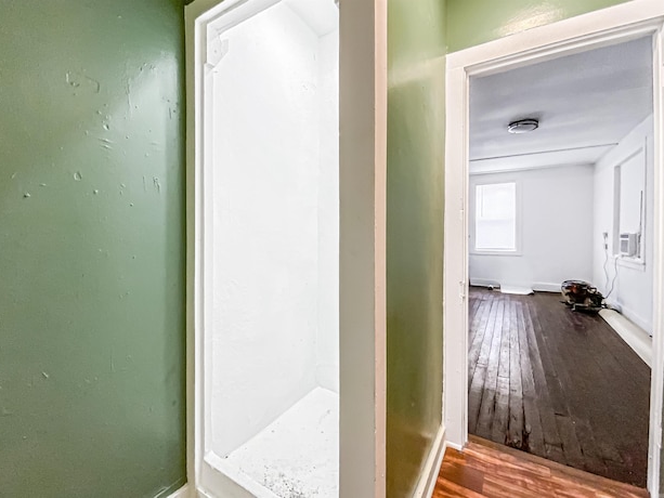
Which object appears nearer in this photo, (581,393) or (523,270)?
(581,393)

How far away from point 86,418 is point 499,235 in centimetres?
716

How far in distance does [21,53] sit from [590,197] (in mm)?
7503

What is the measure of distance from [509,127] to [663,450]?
3.56 m

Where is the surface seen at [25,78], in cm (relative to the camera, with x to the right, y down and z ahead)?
(-80, -45, 76)

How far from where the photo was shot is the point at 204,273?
1.14 metres

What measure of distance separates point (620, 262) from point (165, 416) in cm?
586

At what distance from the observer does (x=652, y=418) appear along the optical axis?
3.80 feet

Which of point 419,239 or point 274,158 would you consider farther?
point 274,158

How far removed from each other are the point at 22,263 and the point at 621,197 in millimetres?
6402

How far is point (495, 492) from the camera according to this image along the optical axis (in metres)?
1.21

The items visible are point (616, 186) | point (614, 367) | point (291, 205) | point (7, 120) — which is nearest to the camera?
point (7, 120)

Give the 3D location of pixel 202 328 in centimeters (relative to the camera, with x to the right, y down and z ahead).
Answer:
(-51, 31, 114)

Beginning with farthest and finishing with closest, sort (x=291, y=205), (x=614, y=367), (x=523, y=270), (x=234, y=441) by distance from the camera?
(x=523, y=270), (x=614, y=367), (x=291, y=205), (x=234, y=441)

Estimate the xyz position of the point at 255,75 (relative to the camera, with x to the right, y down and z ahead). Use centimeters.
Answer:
(-41, -93, 154)

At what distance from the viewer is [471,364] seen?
253cm

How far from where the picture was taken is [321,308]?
2.08m

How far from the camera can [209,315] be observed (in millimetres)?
1167

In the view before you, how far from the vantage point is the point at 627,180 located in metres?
4.12

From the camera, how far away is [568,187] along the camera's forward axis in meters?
5.66

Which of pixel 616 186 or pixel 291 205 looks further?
pixel 616 186

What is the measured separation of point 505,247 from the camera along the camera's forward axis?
249 inches

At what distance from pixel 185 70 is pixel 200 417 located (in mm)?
1351
